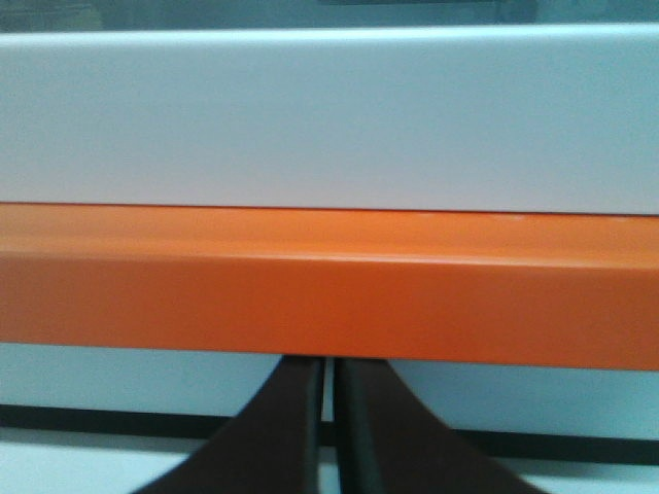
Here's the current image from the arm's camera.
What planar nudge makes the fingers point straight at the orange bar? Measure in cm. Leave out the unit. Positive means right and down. -0.1, -2.8
